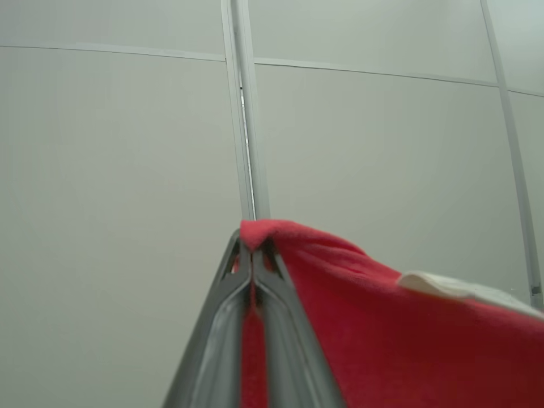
**Question:** Point to the pale panelled wall.
**Answer:** (64, 170)

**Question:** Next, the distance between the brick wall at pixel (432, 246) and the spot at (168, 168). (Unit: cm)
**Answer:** I don't see a brick wall.

